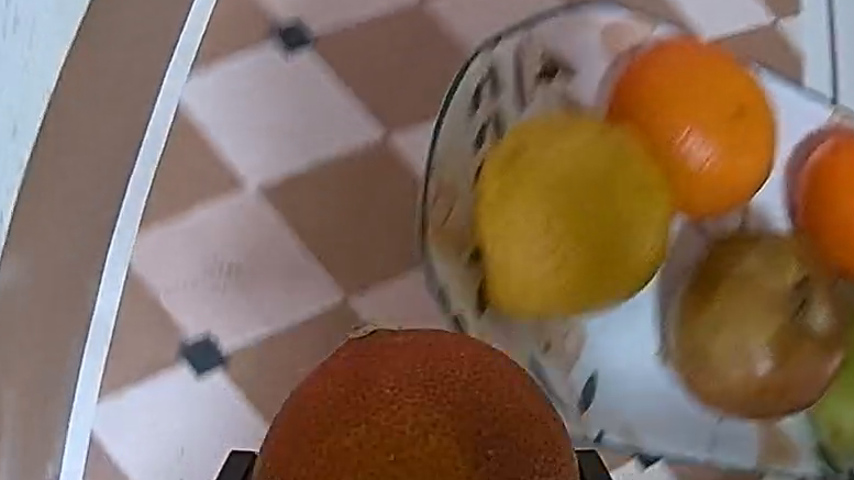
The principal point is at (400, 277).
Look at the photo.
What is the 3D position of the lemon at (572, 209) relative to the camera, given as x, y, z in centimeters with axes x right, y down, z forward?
(4.4, -2.1, 17.7)

